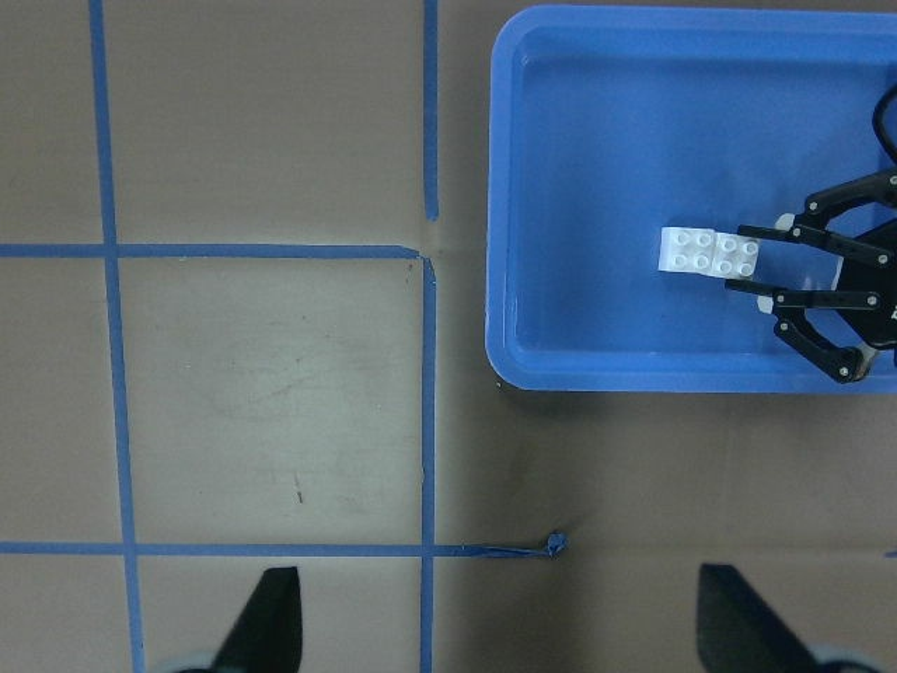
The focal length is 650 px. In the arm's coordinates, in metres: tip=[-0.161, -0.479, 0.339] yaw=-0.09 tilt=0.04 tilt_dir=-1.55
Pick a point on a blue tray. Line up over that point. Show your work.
Blue tray: at (642, 119)
Where the gripper would land: (466, 347)
Error right in the image ≈ 0.130 m
Error up in the image ≈ 0.170 m
Image right, in the arm's axes = (cos(yaw), sin(yaw)) = (cos(-0.09), sin(-0.09)) = (0.996, -0.090)
Image up, in the arm's axes = (-sin(yaw), cos(yaw)) = (0.090, 0.996)
Move = error right * image right + error up * image up = 0.130 * (0.996, -0.090) + 0.170 * (0.090, 0.996) = (0.145, 0.158) m
Target = tip + move = (-0.161, -0.479) + (0.145, 0.158) = (-0.016, -0.321) m
Length of the move = sqrt(0.145^2 + 0.158^2) = 0.214 m
Lined up before moving (within 0.02 m)? 0.214 >= 0.02, so no
